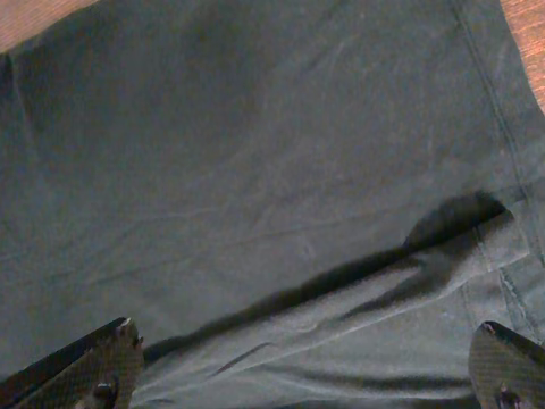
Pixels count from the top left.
Q: Is the cloth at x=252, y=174 less than 9 inches from where the fingers end? Format: JSON
A: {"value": true}
